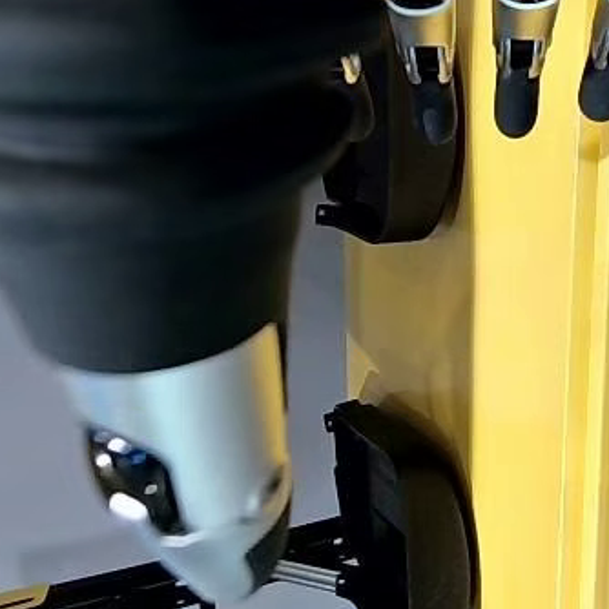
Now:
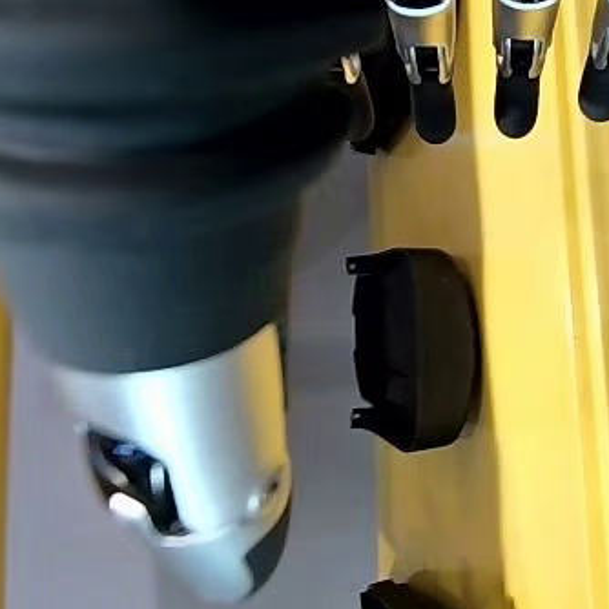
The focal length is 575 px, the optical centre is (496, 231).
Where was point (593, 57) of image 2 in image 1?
on the gripper
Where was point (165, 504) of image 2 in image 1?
on the gripper
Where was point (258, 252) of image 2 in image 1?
on the gripper
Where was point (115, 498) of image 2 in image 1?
on the gripper
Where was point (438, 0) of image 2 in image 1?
on the gripper
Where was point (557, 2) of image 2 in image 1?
on the gripper
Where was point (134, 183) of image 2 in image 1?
on the gripper
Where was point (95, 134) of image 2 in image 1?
on the gripper
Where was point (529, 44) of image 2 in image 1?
on the gripper
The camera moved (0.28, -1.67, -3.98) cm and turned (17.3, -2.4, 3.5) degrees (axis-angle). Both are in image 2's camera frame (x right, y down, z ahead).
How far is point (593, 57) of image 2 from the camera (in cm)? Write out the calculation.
Same point in image 1: it moves with the camera, so can't triangulate
Depth ≈ 13.7 cm
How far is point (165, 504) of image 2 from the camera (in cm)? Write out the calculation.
Same point in image 1: it moves with the camera, so can't triangulate
Depth ≈ 8.7 cm
